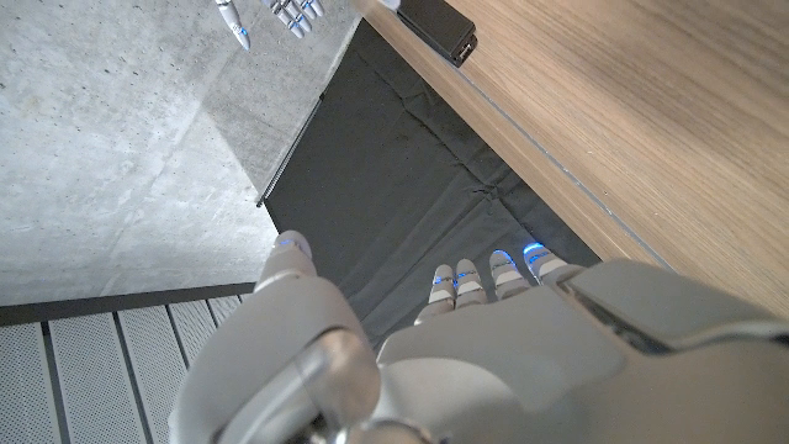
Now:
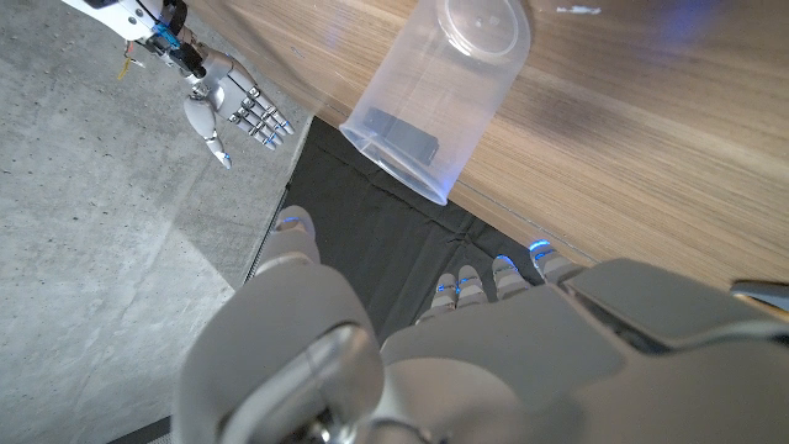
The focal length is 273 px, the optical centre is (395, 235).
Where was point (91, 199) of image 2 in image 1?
[122, 53]
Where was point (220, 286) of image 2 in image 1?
[244, 184]
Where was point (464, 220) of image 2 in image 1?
[497, 171]
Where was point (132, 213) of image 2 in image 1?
[162, 82]
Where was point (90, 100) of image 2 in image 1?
out of view
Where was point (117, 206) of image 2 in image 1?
[147, 69]
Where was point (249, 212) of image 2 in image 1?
[279, 114]
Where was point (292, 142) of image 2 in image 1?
[333, 46]
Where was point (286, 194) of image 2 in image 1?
[319, 104]
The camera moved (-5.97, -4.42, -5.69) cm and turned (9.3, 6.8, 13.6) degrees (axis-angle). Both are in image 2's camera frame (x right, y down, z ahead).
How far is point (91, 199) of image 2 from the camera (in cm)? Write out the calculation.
Match in image 1: (122, 53)
Lens distortion: small, but non-square pixels can throw off triangulation
Depth by eye ~ 70.8 cm
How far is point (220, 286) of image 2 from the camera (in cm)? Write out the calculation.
Match in image 1: (244, 184)
Lens distortion: small
With the camera's turn undone = (244, 184) rotated by (-9.3, -6.8, -13.6) degrees = (197, 270)
Shift in x = 197 - 220 = -23 px
Pixels from centre = 197 - 395 = -198 px
Depth = (focal length * move right - pixels from centre * move ahead) / shift = (273 * (-5.97) - (-198) * (-5.69)) / (-23) = (-1629.81 - 1126.62) / (-23) = -2756.43 / (-23) = 119.8 cm
